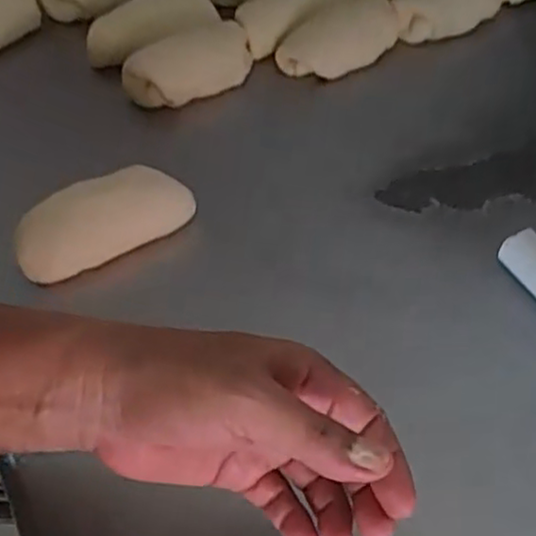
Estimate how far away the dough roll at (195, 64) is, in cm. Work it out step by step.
Opposite edges: (124, 88), (248, 46)
Real span ≈ 11.5 cm
Apparent span = √((248 − 124)² + (88 − 46)²) = 131 px
Focal length ≈ 680 px
Depth = focal length × real span ÷ apparent span = 680 × 11.5 ÷ 131 = 59.7 cm
